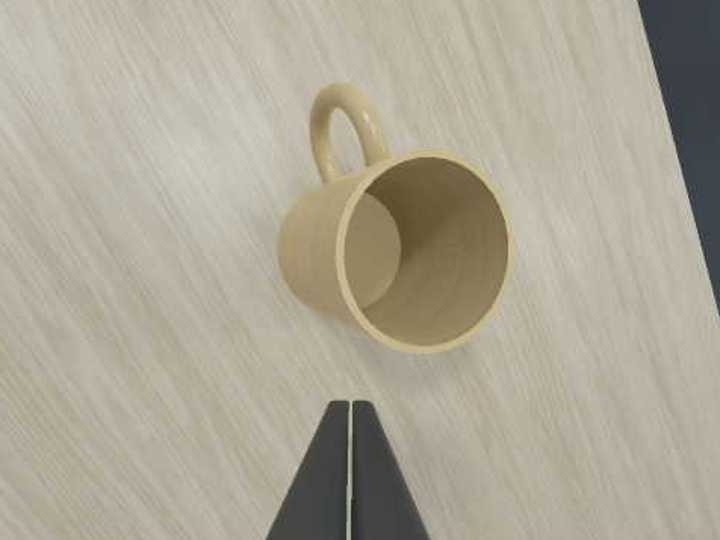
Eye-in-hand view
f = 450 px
From the viewpoint of this shot, is the mug at <397, 238> under 60 centimetres away? yes
From where this photo was taken, how far away is the spot at <286, 11>? The spot at <286, 11> lies at roughly 23.6 centimetres from the camera.
From where this photo was taken, how far away is the spot at <578, 398>? Measured from the camera, the spot at <578, 398> is 32.9 centimetres away.
